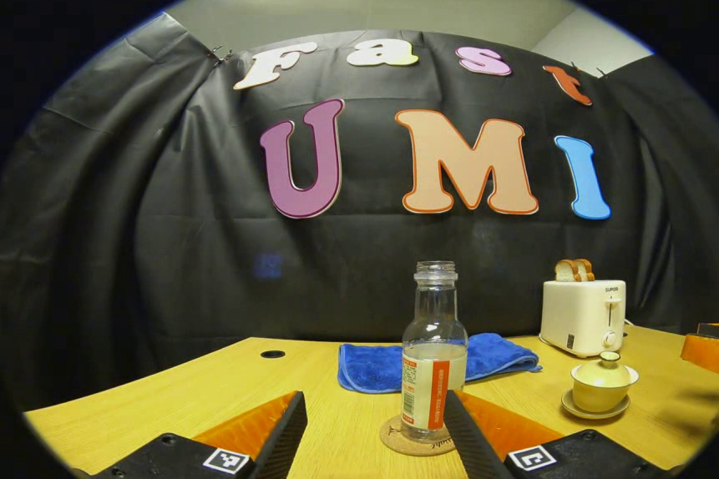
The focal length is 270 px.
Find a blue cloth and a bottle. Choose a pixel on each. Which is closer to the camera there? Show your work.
Blue cloth: pixel (368, 364), depth ≈ 41.6 cm
Bottle: pixel (435, 335), depth ≈ 22.2 cm
Comparison: 22.2 < 41.6
Closer: bottle
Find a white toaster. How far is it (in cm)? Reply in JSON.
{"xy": [584, 305], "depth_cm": 37.9}
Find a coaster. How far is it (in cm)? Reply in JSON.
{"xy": [420, 449], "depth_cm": 21.4}
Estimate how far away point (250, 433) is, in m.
0.094
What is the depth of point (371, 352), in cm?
46.4
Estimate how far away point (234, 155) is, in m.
0.626
